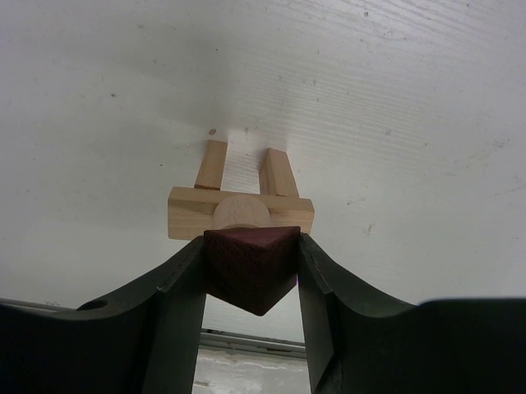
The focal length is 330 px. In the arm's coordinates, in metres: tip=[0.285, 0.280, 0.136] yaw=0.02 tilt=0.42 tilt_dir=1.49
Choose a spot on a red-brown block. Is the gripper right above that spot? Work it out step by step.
Red-brown block: at (251, 266)
Going straight down, the gripper lands at: (253, 241)
Gap right in the picture ≈ -0.001 m
Gap up in the picture ≈ 0.006 m (measured in the arm's xy plane; from this camera angle, the point appears below the landing spot)
Picture right, in the arm's axes = (cos(yaw), sin(yaw)) = (cos(0.02), sin(0.02)) = (1.000, 0.020)
Picture up, in the arm's axes = (-sin(yaw), cos(yaw)) = (-0.020, 1.000)
Move = gap right · picture right + gap up · picture up = -0.001 · (1.000, 0.020) + 0.006 · (-0.020, 1.000) = (-0.001, 0.006) m
Target = tip + move = (0.285, 0.280) + (-0.001, 0.006) = (0.284, 0.286) m
Length of the move = √((-0.001)² + 0.006²) = 0.006 m
Lined up (within 0.02 m)? 0.006 < 0.02, so yes
